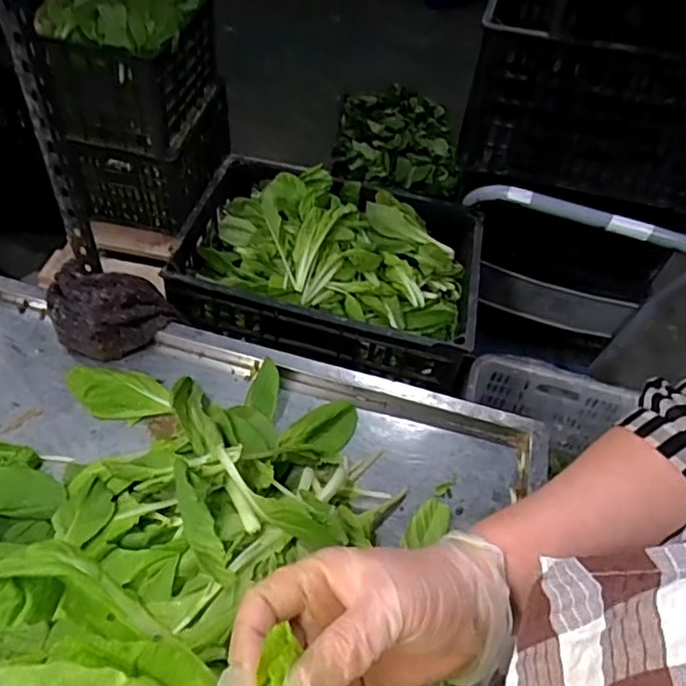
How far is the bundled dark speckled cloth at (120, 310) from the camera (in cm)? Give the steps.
Edges: (47, 312), (176, 312)
Real size ≈ 14.2 cm
Apparent size = 176 - 47 = 129 px
Focal length ≈ 590 px
Depth = focal length · real size / apparent size = 590 · 14.2 / 129 = 64.9 cm
